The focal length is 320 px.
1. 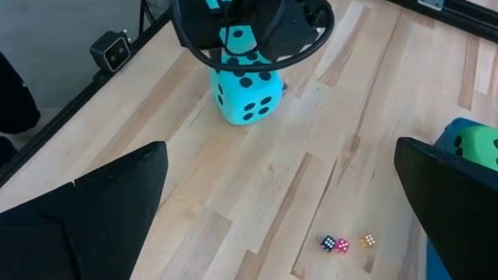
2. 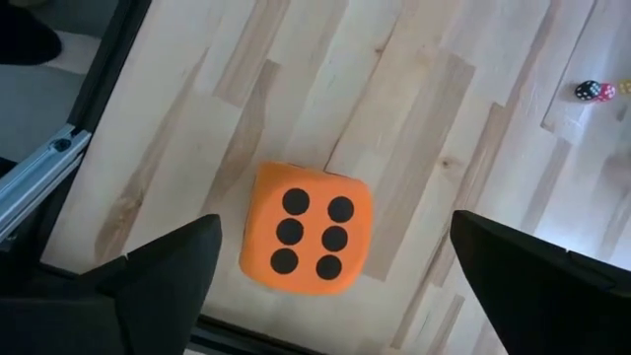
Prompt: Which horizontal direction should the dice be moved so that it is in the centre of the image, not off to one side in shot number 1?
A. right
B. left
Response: B

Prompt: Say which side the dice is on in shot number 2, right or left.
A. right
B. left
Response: A

